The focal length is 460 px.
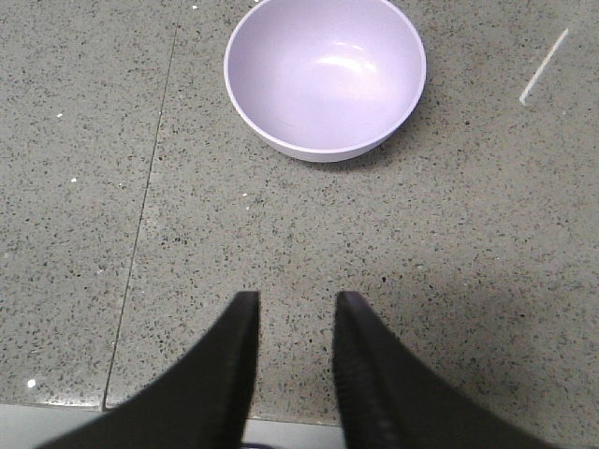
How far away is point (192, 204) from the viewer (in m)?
0.341

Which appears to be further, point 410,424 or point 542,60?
point 542,60

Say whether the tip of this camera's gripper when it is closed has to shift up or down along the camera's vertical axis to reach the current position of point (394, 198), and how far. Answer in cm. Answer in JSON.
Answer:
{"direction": "up", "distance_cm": 3.8}

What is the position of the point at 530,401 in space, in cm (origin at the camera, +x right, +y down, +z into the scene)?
(14.3, 11.9, 29.1)

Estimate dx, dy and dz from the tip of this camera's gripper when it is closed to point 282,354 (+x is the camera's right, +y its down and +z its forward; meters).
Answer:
(-0.012, 0.064, 0.184)

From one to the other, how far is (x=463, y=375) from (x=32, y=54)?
414 millimetres

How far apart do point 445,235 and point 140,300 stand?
0.706 ft

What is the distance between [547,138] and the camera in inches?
13.86

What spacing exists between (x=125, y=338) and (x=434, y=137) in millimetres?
262

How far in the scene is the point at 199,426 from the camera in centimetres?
6.3

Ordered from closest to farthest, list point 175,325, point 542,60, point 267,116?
1. point 175,325
2. point 267,116
3. point 542,60

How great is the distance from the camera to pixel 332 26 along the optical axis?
0.350 metres

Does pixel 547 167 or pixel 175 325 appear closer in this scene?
pixel 175 325

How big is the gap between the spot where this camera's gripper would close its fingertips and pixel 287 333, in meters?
0.195

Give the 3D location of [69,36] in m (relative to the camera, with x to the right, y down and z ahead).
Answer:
(-0.195, -0.148, 0.397)

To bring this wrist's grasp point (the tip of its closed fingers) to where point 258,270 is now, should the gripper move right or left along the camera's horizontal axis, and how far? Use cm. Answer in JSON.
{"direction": "left", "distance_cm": 2.9}

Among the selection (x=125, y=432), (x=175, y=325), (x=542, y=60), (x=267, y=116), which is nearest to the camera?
(x=125, y=432)

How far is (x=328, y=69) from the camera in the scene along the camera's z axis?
1.183ft

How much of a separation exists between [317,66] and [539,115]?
0.174 metres

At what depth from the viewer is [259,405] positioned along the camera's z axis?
11.59 inches

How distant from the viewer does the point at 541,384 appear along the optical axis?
29.4cm

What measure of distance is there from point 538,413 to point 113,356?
0.271 metres

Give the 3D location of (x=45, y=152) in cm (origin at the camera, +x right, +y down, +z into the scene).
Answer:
(-19.5, -4.4, 35.9)

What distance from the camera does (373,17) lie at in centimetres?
33.4

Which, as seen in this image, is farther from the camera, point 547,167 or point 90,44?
point 90,44

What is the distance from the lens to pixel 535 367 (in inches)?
11.72

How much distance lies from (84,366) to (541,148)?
0.355 meters
